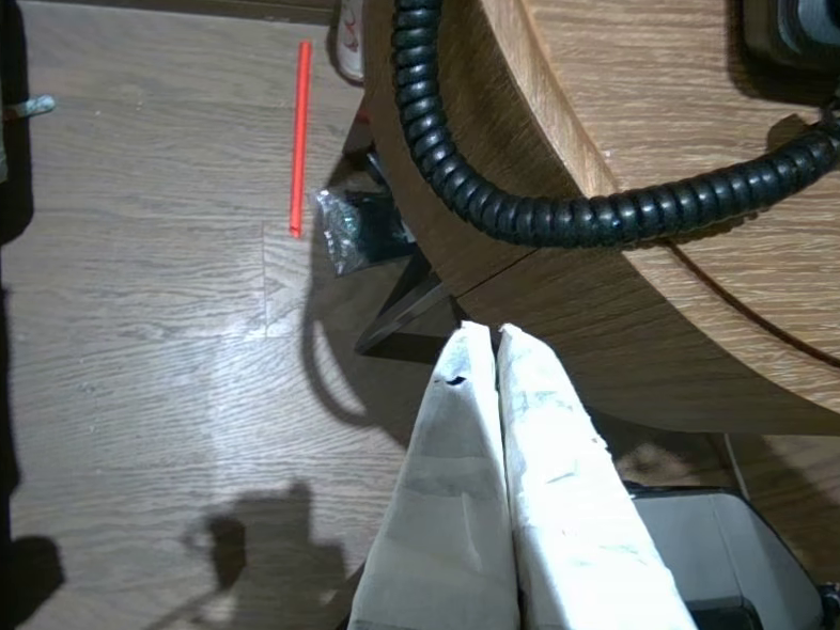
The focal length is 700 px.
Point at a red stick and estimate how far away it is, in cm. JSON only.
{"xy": [305, 46], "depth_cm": 82.4}
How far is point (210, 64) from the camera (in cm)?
79.5
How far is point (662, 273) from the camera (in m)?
0.22
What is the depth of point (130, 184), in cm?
76.1
